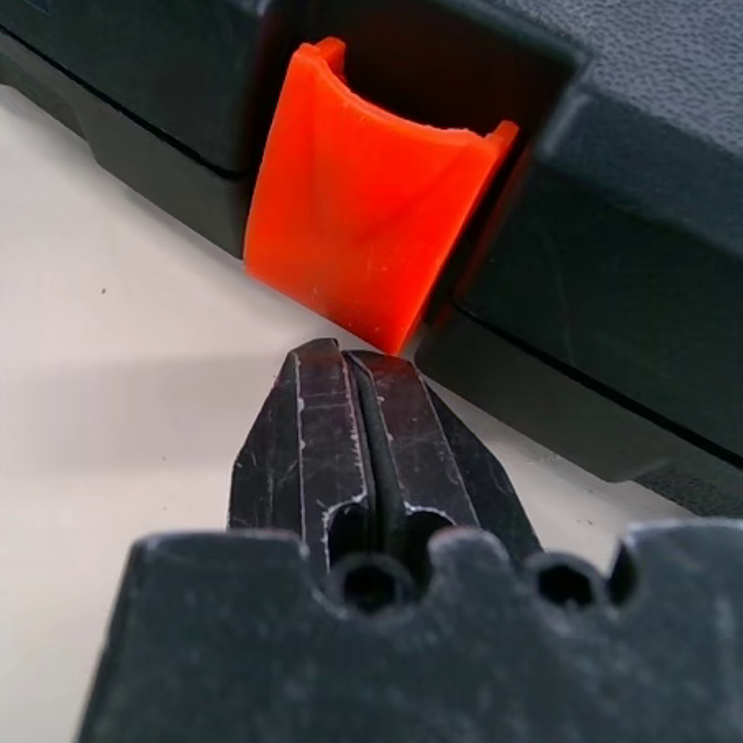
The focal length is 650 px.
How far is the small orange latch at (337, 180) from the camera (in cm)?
7.9
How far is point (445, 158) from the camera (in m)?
0.068
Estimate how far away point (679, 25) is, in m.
0.064
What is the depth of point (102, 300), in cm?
12.0
